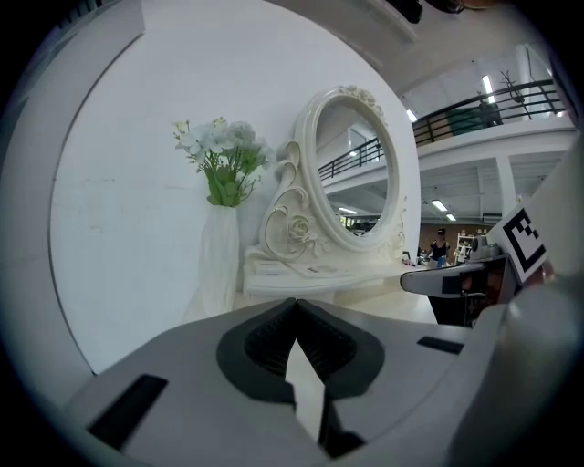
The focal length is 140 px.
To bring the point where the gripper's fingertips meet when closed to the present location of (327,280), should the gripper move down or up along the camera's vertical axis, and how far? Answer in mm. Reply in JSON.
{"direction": "down", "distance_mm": 44}

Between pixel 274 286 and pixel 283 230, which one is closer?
pixel 274 286

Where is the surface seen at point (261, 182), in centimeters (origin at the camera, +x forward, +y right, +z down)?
(35.4, -8.6, -13.3)

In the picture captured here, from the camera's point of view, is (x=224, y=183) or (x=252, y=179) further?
(x=252, y=179)

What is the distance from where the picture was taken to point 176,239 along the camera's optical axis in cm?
28.0

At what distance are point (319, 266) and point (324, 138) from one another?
0.406m

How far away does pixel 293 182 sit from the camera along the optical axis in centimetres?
33.5

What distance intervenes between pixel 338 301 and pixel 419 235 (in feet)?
2.730

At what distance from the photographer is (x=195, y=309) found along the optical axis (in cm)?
22.0

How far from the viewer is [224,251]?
211mm

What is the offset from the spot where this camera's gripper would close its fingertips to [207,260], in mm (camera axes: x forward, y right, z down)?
(92, -148, -7)

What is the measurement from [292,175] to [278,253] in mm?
198

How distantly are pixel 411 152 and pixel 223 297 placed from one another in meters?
1.153

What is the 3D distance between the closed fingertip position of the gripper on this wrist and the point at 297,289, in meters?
0.111

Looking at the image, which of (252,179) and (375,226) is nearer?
(252,179)

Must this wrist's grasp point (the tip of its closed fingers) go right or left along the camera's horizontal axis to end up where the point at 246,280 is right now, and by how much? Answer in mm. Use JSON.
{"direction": "left", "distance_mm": 86}

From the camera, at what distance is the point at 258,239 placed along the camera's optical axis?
0.351 m

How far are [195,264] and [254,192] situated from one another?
0.236 metres

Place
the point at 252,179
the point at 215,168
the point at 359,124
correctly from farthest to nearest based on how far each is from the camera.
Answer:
the point at 359,124 > the point at 252,179 > the point at 215,168

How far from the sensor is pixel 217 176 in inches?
7.27

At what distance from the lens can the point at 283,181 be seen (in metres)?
0.337

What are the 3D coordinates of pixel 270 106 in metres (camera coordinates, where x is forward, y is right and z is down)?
(0.339, -0.071, -0.395)

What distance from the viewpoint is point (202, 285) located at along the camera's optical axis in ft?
0.680

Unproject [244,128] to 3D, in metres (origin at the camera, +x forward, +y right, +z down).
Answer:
(0.155, -0.067, -0.141)

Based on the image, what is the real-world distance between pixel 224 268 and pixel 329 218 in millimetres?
284

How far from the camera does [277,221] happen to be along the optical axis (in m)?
0.328

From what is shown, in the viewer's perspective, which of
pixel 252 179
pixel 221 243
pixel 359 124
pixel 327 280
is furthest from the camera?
pixel 359 124
